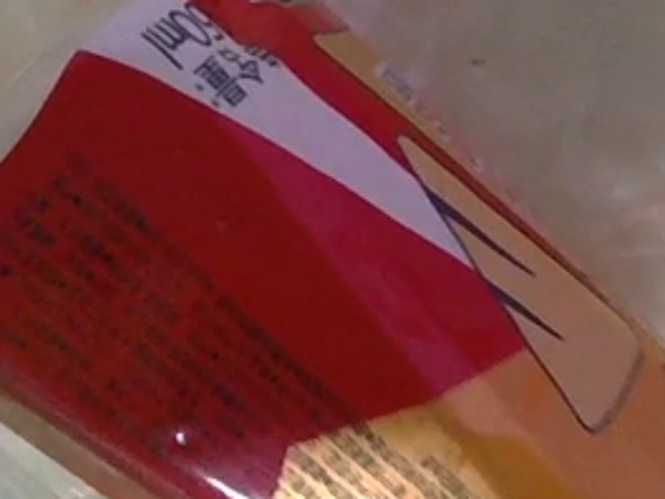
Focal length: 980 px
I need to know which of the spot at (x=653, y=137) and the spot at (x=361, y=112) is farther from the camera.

The spot at (x=653, y=137).

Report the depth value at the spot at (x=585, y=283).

115 mm.

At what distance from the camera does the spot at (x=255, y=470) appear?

102 mm.

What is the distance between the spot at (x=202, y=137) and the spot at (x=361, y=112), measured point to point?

18 mm.

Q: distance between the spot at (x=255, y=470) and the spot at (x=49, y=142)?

38 mm.

